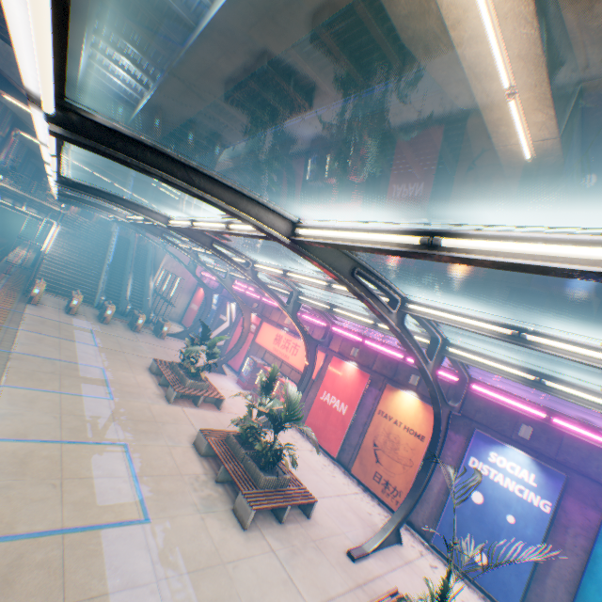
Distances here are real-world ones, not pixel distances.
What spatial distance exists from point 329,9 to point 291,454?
42.1ft

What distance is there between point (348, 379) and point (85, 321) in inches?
669

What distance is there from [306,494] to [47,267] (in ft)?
85.2

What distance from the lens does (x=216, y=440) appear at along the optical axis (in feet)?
34.4

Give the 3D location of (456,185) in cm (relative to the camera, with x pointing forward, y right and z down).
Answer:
(1434, 742, -549)

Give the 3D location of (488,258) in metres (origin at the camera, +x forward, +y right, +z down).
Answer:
(2.57, 1.60, -0.37)

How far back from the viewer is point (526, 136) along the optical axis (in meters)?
7.85

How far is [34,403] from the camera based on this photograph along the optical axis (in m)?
9.21

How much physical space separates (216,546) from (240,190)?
790 centimetres

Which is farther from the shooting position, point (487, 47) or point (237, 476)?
point (237, 476)

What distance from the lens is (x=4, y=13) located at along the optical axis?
18406 millimetres

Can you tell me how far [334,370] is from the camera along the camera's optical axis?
1628 cm

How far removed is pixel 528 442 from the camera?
9938 mm

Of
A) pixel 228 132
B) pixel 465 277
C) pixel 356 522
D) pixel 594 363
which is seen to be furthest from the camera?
pixel 465 277

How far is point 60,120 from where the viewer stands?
9.57 ft

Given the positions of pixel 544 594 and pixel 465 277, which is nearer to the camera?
pixel 544 594

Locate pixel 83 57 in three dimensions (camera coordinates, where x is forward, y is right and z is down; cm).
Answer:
(1652, -1195, -1334)

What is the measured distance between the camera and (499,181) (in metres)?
11.1

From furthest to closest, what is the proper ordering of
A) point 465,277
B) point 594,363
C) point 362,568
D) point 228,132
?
point 465,277, point 228,132, point 362,568, point 594,363

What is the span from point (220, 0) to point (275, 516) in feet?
55.2

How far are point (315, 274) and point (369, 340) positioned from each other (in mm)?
38627

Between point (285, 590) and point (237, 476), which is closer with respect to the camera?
point (285, 590)

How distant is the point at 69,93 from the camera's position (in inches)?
856
